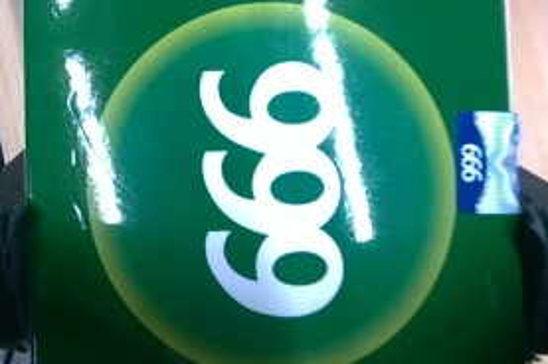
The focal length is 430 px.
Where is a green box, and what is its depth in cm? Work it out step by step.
Pixel: (268, 38)
Edge pixels: (28, 138), (453, 131)
Size in pixels = √((453 - 28)² + (138 - 131)²) = 425 px
True size ≈ 6.6 cm
Depth = focal length · true size / size in pixels = 430 · 6.6 / 425 = 6.7 cm
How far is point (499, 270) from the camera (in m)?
0.066
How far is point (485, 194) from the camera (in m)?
0.066
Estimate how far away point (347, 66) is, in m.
0.066
